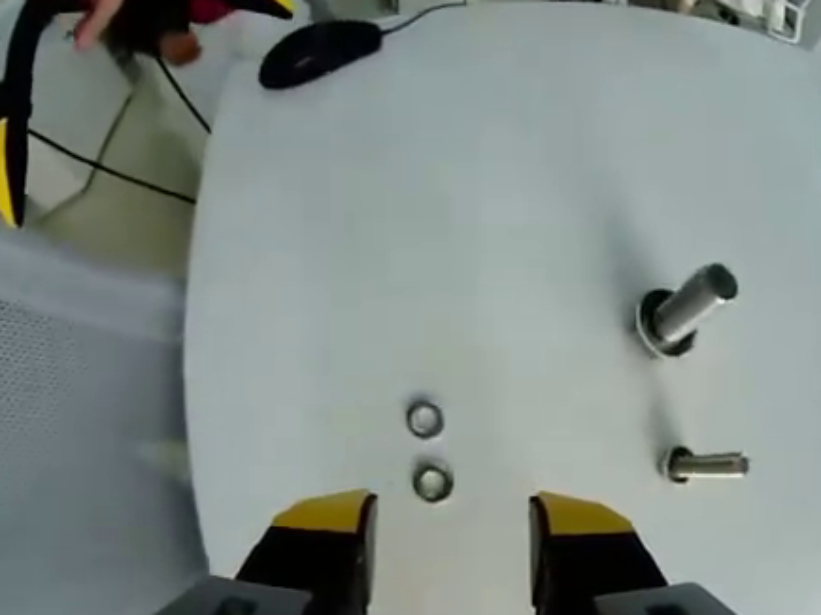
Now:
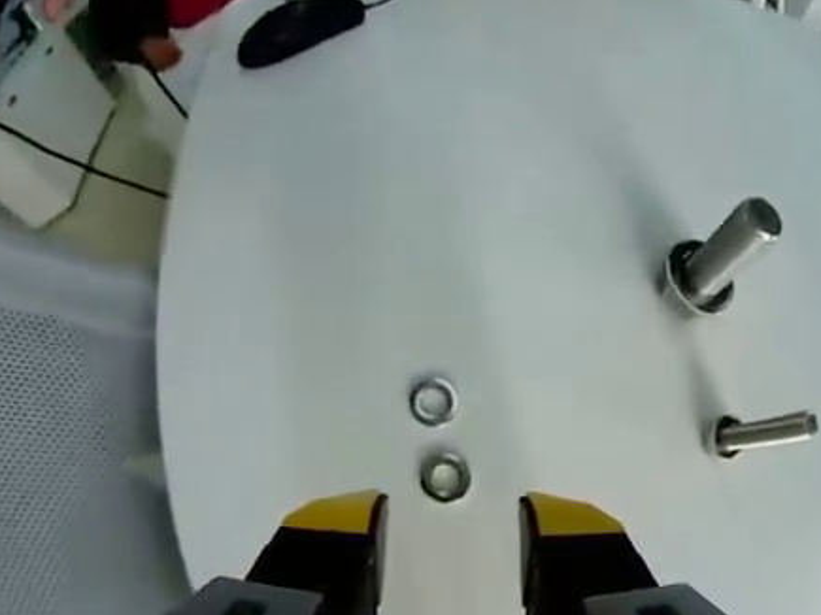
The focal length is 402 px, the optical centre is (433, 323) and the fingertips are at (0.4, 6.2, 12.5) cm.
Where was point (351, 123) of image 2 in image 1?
[366, 156]
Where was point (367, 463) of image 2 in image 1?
[364, 467]
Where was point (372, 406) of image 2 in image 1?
[371, 420]
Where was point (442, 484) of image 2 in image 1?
[429, 487]
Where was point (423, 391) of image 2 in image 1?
[418, 409]
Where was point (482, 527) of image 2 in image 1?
[466, 526]
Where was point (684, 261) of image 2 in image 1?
[653, 308]
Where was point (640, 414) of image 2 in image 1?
[603, 440]
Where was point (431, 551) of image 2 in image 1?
[420, 549]
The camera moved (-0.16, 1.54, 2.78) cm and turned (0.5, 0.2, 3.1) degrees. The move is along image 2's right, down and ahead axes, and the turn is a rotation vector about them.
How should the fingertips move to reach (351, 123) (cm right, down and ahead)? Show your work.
Match in image 1: (366, 156)
Lens distortion: too large to triangulate
Depth by eye ≈ 20.9 cm
Right of the camera ≈ -4.7 cm
Down from the camera ≈ -11.6 cm
From the fingertips = (right, down, depth) - fingertips = (-4.7, -11.6, 20.9) - (0.4, 6.2, 12.5) = (-5.1, -17.8, 8.4) cm
Between the fingers? no
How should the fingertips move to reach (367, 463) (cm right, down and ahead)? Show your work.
Match in image 1: (364, 467)
Lens distortion: too large to triangulate
Depth by eye ≈ 14.8 cm
Right of the camera ≈ -2.6 cm
Down from the camera ≈ 5.4 cm
From the fingertips = (right, down, depth) - fingertips = (-2.6, 5.4, 14.8) - (0.4, 6.2, 12.5) = (-3.0, -0.8, 2.3) cm
Between the fingers? no
